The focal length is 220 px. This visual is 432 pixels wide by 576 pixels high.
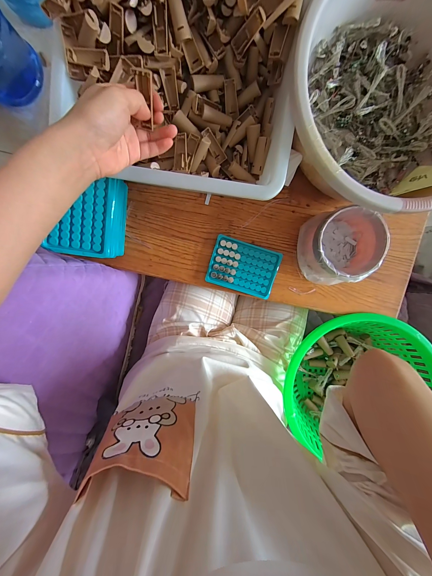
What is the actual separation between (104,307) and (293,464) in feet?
1.19

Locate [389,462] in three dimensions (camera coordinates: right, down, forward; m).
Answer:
(0.141, 0.142, 0.179)

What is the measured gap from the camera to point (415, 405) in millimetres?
187

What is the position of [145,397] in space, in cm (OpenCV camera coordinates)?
(-10.0, 15.6, 30.9)

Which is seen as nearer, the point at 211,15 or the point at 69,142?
the point at 69,142

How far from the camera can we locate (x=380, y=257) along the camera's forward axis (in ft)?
1.20

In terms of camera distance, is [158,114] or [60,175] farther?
[158,114]

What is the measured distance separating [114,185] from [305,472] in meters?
0.44

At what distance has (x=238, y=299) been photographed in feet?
1.76

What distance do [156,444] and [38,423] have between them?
0.12 m

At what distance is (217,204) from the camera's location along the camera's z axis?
425 mm

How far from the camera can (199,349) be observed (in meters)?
0.45

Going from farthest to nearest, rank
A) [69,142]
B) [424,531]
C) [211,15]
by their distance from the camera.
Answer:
[211,15] → [69,142] → [424,531]

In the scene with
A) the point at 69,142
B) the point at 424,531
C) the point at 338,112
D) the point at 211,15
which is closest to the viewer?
the point at 424,531

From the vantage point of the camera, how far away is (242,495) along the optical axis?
0.21 metres

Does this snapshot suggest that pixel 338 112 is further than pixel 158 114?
Yes

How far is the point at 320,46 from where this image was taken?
336 mm

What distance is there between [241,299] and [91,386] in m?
0.36

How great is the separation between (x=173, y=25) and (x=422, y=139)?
1.424 ft

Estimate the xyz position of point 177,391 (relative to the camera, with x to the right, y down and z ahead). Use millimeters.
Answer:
(-56, 148, 314)

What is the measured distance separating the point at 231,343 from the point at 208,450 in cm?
22.8

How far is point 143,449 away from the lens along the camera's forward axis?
201 millimetres

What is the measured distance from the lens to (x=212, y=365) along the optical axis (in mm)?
395
